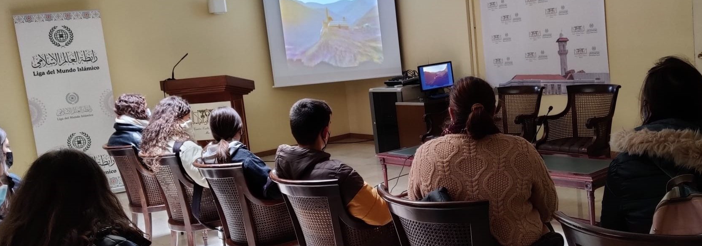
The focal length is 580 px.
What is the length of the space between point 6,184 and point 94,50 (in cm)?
368

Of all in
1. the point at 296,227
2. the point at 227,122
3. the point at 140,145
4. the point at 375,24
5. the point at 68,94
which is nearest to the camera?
the point at 296,227

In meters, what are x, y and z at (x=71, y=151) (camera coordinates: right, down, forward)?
(-0.72, 0.07, 1.52)

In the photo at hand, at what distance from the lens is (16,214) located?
1481 millimetres

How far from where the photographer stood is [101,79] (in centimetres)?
605

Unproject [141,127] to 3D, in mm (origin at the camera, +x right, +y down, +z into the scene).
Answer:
(-1473, 28, 4145)

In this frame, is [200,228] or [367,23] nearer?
[200,228]

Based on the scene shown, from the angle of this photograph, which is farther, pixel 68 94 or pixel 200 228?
pixel 68 94

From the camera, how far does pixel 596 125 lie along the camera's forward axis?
4241 millimetres

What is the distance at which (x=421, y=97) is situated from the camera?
6.25 m

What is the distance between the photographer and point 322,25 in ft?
23.7

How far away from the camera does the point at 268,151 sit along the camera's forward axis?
760 centimetres

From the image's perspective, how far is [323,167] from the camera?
2209 millimetres

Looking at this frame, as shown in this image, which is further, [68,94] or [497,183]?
[68,94]

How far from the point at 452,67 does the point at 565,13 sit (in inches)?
60.4

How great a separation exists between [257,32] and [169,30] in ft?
3.57

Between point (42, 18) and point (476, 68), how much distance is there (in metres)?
4.43

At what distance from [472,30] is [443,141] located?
4504 millimetres

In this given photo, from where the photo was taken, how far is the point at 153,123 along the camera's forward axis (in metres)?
3.60

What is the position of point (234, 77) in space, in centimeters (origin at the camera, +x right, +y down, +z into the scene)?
(-89, -34, 447)

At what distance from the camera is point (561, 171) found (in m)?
3.28

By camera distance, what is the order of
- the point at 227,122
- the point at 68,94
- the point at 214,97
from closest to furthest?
the point at 227,122 < the point at 214,97 < the point at 68,94

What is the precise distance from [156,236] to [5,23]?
298 centimetres
